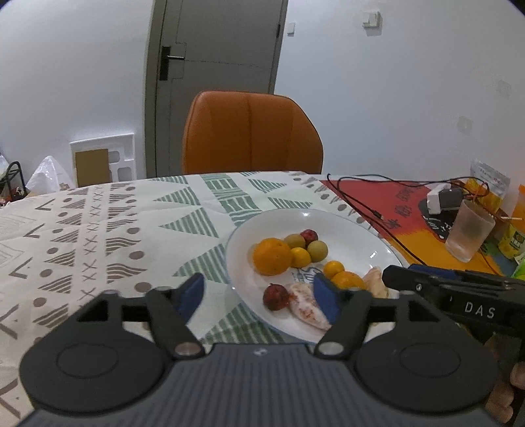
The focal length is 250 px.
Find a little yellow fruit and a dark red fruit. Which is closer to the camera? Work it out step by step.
Little yellow fruit: pixel (300, 257), depth ≈ 27.7 cm
Dark red fruit: pixel (276, 296), depth ≈ 22.2 cm
Compare the depths: 22.2 < 27.7
Closer: dark red fruit
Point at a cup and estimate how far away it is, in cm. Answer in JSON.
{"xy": [469, 235], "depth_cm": 33.1}
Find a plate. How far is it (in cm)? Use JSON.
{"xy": [243, 233], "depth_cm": 27.8}
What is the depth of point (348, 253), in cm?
30.9
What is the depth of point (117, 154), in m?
1.382
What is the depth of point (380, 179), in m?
0.660
